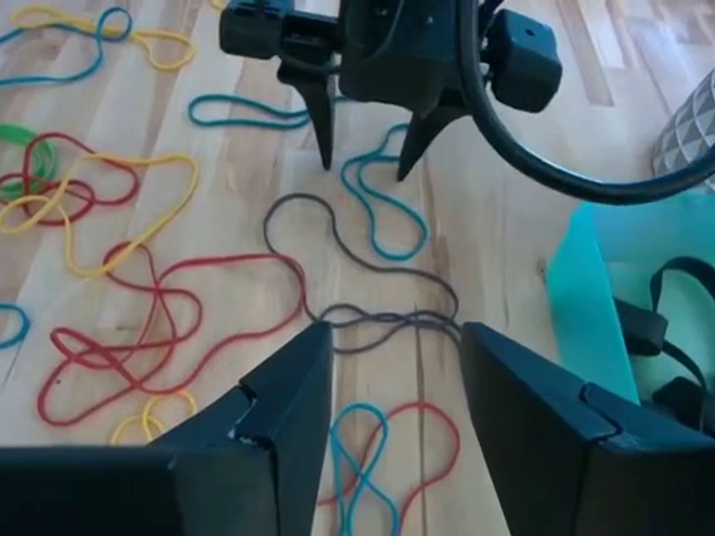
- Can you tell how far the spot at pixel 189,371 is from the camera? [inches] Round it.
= 10
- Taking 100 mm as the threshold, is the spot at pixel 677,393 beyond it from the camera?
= Yes
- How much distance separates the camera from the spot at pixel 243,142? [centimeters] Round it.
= 34
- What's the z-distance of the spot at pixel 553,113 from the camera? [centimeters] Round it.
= 38
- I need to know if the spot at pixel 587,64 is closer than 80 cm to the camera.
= Yes
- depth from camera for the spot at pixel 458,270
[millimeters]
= 302
